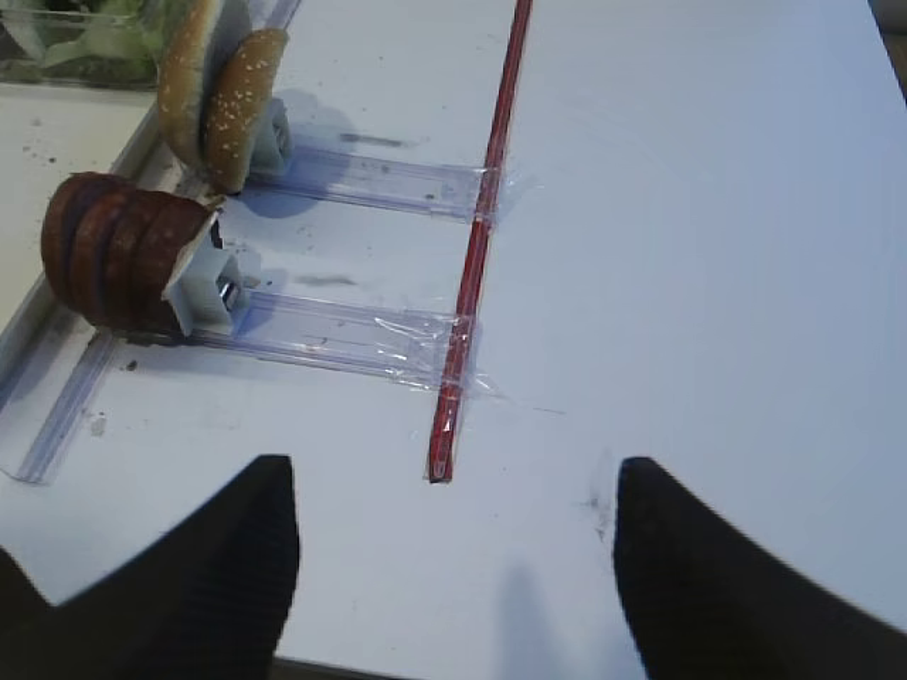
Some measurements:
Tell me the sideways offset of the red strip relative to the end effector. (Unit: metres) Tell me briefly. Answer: Close to 0.011 meters right.
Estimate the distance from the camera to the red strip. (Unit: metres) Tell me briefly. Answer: Looks like 0.370 meters.
